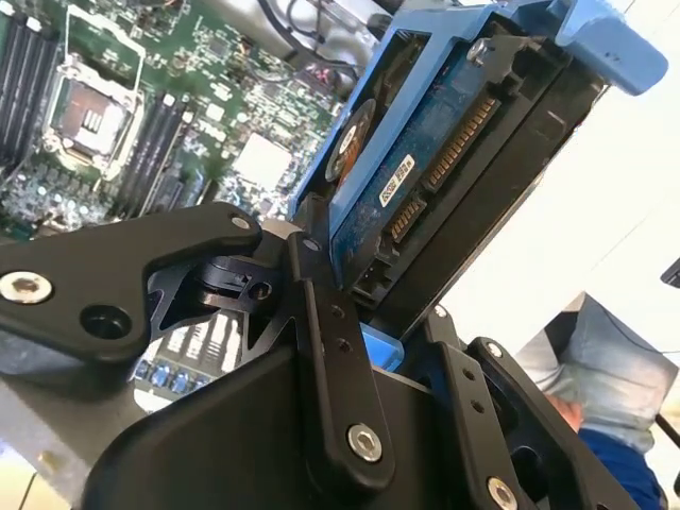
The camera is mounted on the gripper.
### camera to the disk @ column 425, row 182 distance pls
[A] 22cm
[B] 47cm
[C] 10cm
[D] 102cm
C

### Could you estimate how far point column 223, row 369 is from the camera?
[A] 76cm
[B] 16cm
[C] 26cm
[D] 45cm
D

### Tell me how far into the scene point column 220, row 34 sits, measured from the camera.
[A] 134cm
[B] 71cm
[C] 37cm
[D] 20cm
C

